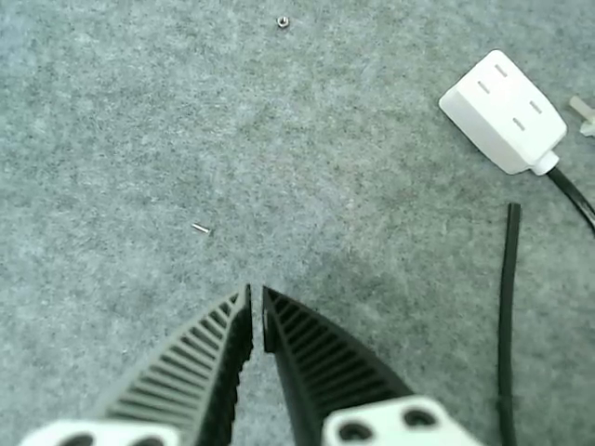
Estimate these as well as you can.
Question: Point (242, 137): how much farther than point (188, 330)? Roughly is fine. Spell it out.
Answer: seven centimetres

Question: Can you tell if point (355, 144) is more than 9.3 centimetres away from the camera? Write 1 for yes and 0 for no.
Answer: 1

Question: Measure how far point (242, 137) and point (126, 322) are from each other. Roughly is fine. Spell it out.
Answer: eight centimetres

